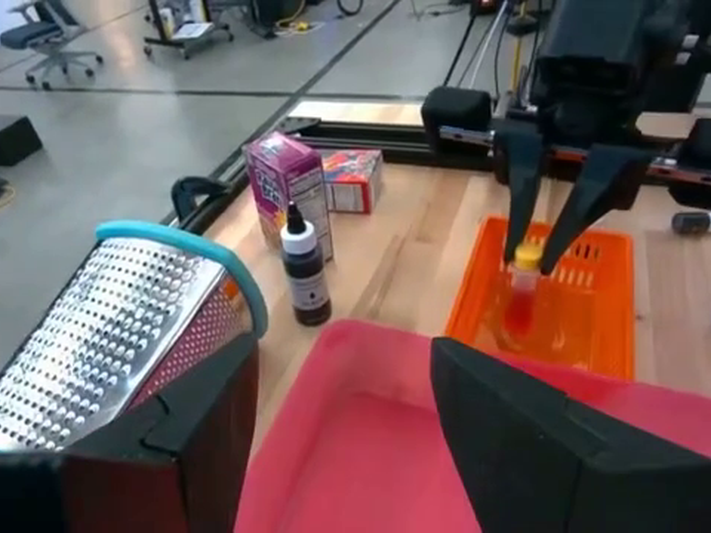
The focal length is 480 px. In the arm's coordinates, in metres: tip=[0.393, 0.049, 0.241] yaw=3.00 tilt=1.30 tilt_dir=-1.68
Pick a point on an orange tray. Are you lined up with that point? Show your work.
Orange tray: pixel (605, 289)
Where the gripper would land if it went straight down: below the picture
Gap right in the picture ≈ 0.214 m
Gap up in the picture ≈ 0.226 m
Picture right, in the arm's axes = (cos(yaw), sin(yaw)) = (cos(3.00), sin(3.00)) = (-0.990, 0.141)
Picture up, in the arm's axes = (-sin(yaw), cos(yaw)) = (-0.141, -0.990)
Move = gap right × picture right + gap up × picture up = 0.214 × (-0.990, 0.141) + 0.226 × (-0.141, -0.990) = (-0.244, -0.194) m
Goal = tip + move = (0.393, 0.049) + (-0.244, -0.194) = (0.149, -0.145) m
Distance to move = √((-0.244)² + (-0.194)²) = 0.312 m
Lined up (within 0.02 m)? 0.312 ≥ 0.02, so no
